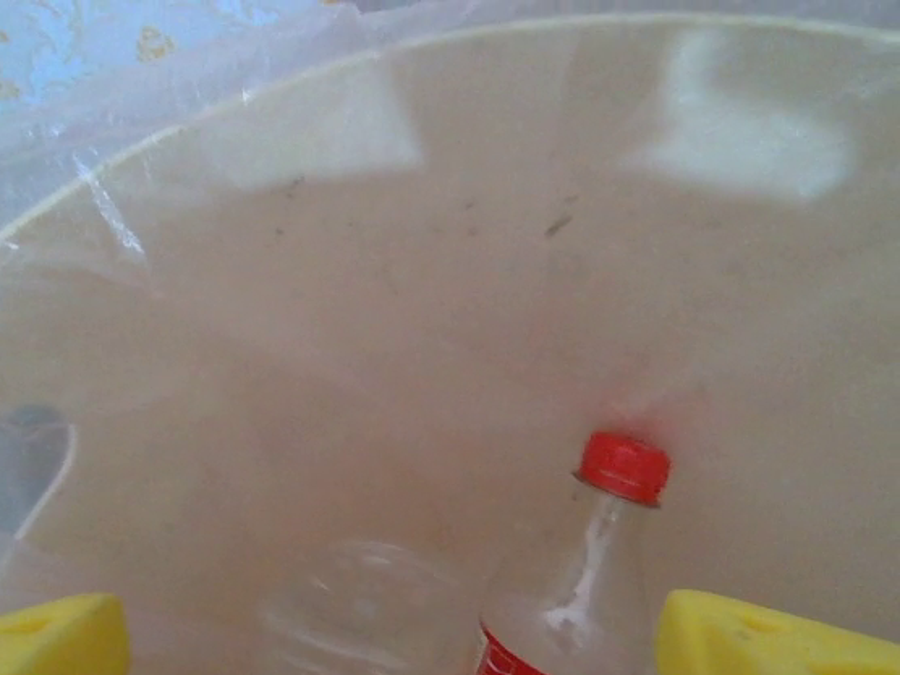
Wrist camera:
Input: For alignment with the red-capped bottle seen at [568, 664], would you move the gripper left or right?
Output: Right, no doubt.
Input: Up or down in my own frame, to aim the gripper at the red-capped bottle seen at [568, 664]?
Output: It's down in the gripper's frame.
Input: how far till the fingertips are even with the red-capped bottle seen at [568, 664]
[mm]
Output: Something like 86 mm.
